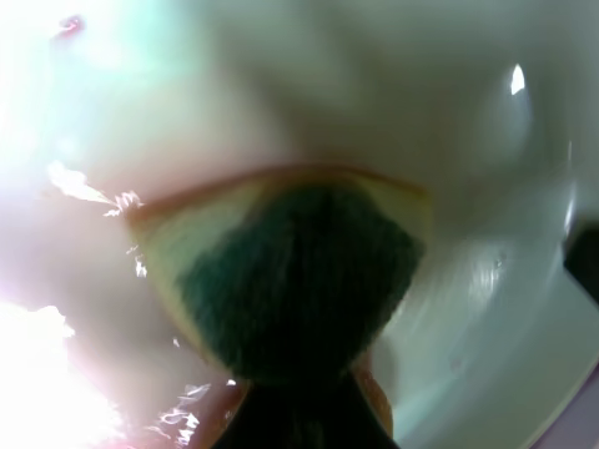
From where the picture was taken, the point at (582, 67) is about 9.5 centimetres away.
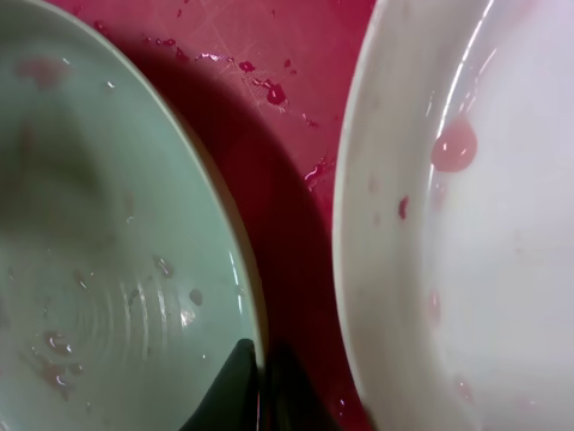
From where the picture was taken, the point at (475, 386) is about 8.6 centimetres away.
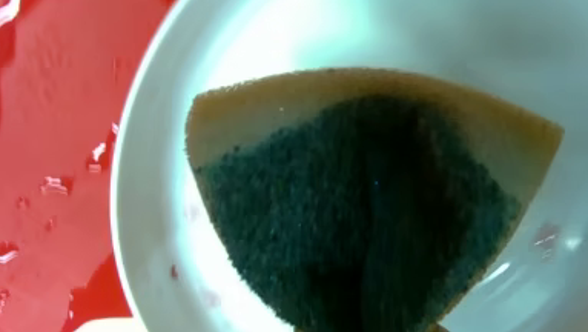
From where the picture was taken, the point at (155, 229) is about 15.4 centimetres away.
